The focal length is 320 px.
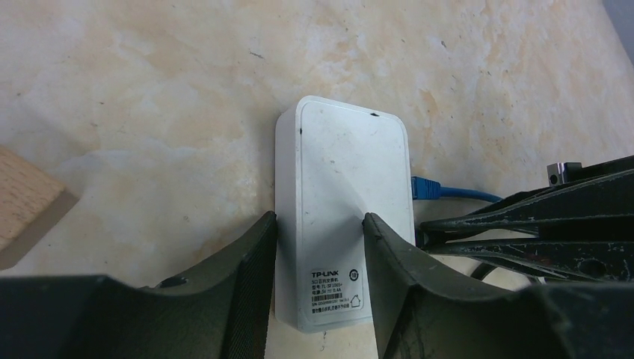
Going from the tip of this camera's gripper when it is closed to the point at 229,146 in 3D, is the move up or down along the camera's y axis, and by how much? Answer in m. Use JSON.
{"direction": "up", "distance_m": 0.035}

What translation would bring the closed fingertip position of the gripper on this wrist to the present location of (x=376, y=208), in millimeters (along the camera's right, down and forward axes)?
(27, -5, 11)

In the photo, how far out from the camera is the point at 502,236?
0.181m

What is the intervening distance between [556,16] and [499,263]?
13.44 inches

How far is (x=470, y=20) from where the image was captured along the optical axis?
0.273 m

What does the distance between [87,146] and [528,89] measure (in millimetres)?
347

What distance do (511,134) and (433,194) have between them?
0.132 metres

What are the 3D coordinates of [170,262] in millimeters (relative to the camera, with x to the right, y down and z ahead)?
(-62, 34, 131)

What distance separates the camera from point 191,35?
15.1cm

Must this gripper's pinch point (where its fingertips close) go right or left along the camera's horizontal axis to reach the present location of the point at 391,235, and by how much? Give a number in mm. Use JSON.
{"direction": "right", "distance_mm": 24}

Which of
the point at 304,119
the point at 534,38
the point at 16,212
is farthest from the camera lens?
the point at 534,38

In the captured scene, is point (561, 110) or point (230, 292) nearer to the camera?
point (230, 292)

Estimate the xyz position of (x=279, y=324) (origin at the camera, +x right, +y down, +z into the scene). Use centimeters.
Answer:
(-2.0, 6.7, 14.9)

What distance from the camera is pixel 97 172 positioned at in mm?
123

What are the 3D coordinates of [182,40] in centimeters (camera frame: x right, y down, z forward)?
(-6.5, -6.5, 14.8)

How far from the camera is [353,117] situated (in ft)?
0.530

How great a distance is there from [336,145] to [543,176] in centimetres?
23.7

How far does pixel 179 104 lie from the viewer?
0.143 m

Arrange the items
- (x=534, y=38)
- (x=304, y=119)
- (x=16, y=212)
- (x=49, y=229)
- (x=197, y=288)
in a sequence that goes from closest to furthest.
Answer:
(x=197, y=288) < (x=16, y=212) < (x=49, y=229) < (x=304, y=119) < (x=534, y=38)

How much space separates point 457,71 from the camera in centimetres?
25.1

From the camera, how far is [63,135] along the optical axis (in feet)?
0.394

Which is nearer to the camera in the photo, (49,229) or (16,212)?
(16,212)

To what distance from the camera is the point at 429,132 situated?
22.3 centimetres

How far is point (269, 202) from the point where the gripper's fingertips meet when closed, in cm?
2.8

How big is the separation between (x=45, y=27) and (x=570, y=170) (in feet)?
0.904

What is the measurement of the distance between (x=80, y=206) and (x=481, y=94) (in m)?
0.275
